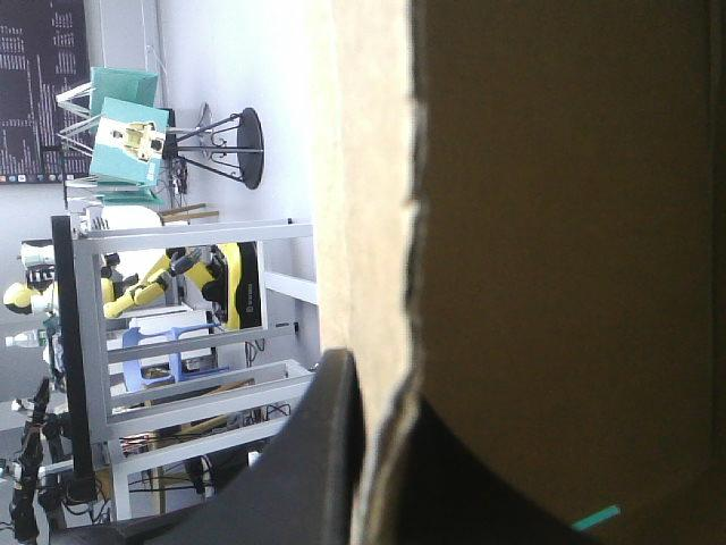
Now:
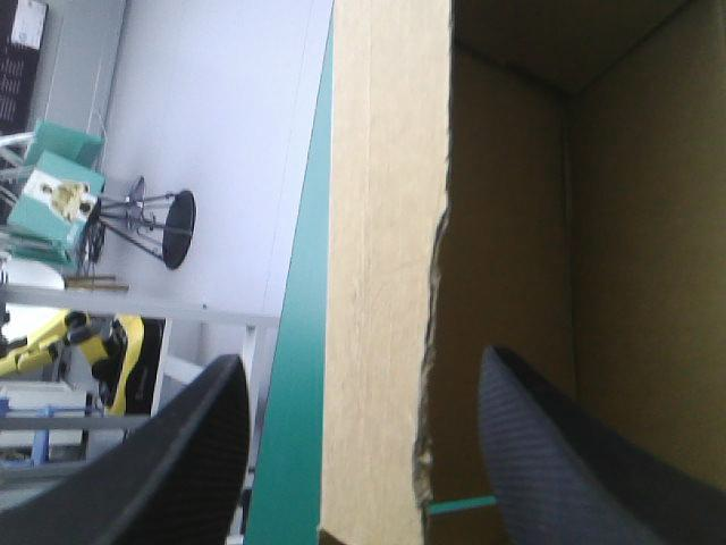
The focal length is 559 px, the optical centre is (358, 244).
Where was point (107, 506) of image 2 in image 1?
on the gripper
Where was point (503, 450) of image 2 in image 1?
on the gripper
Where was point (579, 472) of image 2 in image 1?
on the gripper
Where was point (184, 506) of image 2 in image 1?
on the gripper
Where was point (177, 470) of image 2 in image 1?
on the gripper
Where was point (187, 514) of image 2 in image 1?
on the gripper
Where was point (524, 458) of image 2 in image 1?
on the gripper
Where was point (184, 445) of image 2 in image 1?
on the gripper
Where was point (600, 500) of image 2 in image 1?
on the gripper
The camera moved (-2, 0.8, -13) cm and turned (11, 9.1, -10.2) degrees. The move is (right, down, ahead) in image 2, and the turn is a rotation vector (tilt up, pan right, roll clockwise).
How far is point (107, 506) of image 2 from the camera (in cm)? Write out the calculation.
Match in image 1: it moves with the camera, so can't triangulate
Depth ≈ 6.6 cm
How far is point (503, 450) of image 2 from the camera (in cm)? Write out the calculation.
Match in image 1: it moves with the camera, so can't triangulate
Depth ≈ 10.1 cm
